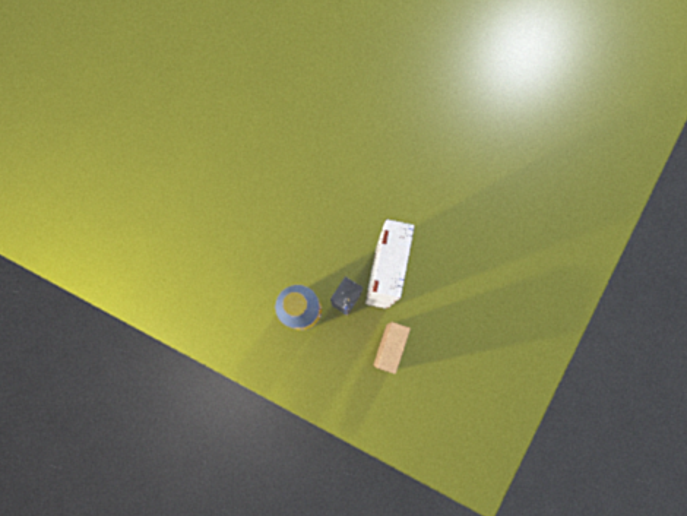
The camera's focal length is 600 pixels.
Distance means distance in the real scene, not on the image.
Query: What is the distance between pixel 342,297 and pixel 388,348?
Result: ~3.7in
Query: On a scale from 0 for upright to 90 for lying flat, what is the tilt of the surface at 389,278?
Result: ~90 degrees
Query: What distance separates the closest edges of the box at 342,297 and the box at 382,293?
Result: ~0.4in
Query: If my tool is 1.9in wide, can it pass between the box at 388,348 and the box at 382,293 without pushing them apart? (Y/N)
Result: N
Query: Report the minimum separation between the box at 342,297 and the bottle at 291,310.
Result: ~0.6in
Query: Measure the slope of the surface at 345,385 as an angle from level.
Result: ~0 degrees
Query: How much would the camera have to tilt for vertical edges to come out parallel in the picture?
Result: ~82 degrees
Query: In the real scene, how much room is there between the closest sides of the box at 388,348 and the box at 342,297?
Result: ~2.2in
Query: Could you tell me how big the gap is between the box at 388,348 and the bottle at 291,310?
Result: ~3.8in
